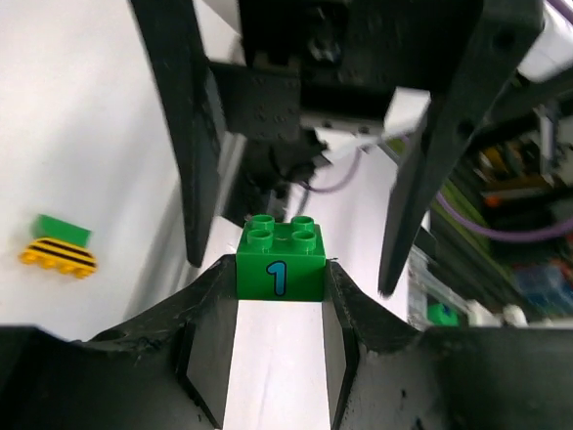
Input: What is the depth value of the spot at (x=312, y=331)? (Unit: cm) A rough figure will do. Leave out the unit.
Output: 61
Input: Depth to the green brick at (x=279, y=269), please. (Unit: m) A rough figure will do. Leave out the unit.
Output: 0.14
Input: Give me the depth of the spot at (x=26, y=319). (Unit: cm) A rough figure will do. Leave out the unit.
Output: 35
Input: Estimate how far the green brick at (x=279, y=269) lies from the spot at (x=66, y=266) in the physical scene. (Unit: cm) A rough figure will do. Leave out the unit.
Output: 31
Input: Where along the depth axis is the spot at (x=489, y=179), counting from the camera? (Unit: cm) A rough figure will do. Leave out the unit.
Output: 426
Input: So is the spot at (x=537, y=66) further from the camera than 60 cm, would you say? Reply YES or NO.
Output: NO.
